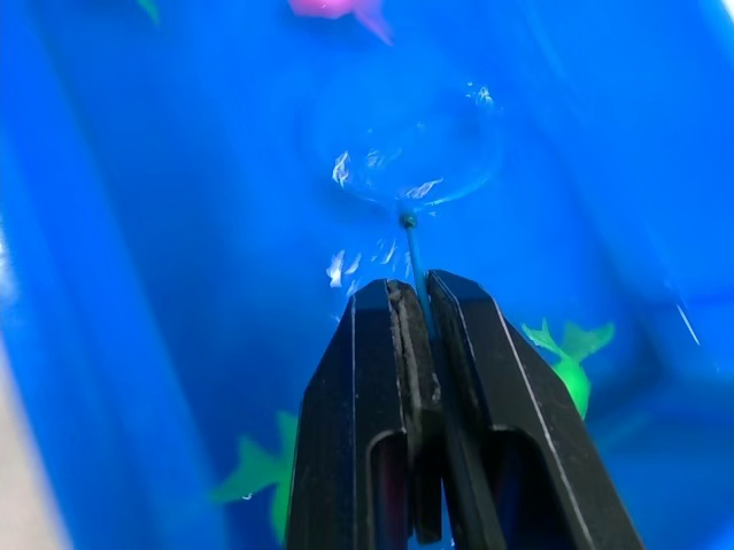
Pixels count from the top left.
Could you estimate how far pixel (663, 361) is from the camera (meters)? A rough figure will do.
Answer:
0.16
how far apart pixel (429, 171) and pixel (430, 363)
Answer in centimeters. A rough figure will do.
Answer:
10
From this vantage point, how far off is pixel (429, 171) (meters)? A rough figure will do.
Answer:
0.16
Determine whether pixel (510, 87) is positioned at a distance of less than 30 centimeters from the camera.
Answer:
yes
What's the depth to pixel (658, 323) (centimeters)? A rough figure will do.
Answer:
16
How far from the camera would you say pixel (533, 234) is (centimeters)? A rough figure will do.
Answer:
16
